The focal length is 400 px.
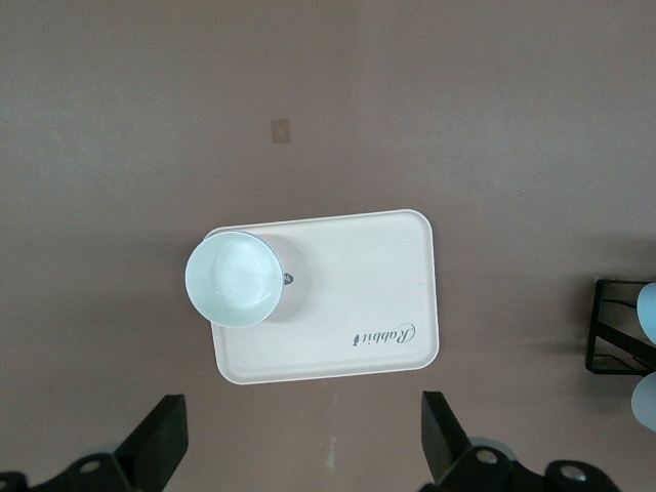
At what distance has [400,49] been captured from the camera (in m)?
0.50

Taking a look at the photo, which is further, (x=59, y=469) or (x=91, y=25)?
(x=59, y=469)

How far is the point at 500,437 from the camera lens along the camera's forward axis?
0.57m

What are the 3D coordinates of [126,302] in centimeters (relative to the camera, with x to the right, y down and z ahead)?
(-28.4, 7.3, 54.8)

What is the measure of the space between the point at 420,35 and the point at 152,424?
51.9 cm

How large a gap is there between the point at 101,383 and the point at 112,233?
21.9cm

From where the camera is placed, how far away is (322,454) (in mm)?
575

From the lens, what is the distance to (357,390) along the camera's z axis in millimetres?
560

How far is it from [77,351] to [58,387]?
0.06m

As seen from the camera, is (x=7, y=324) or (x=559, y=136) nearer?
(x=559, y=136)

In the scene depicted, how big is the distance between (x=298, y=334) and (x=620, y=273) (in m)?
0.44

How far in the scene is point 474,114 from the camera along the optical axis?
50.6cm

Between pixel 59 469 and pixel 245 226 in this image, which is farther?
pixel 59 469

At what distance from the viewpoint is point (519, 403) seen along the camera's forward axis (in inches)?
22.02

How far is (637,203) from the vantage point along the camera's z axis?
0.52 meters

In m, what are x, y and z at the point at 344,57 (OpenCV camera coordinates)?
(0.017, -0.243, 0.499)

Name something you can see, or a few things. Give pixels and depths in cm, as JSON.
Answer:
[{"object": "pale cup", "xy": [235, 280], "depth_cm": 52.2}]

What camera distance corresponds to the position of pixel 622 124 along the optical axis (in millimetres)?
505
